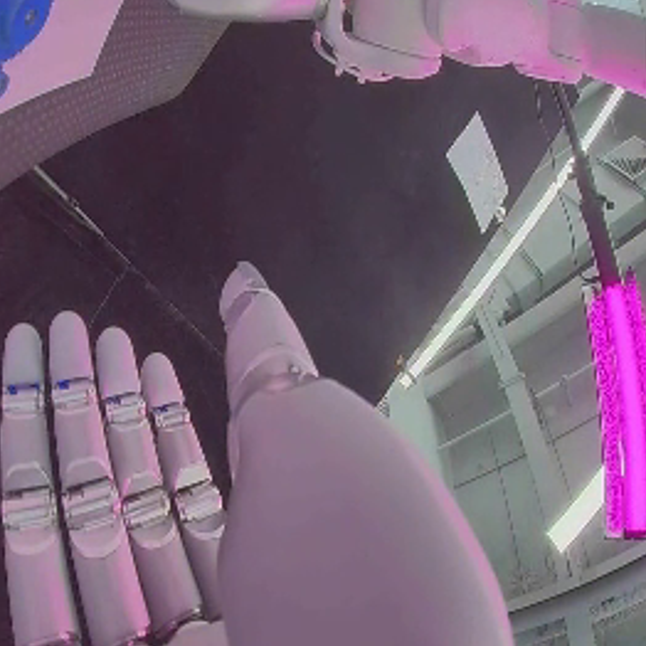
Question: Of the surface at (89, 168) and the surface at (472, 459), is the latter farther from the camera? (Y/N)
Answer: Y

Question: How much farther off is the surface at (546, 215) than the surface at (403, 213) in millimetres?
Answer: By about 1547 mm.

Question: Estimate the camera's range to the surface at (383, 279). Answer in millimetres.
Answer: Roughly 1161 mm from the viewpoint.

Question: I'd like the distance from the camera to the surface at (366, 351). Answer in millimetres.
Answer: Its depth is about 1219 mm.

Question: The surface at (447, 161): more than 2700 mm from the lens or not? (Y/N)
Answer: N

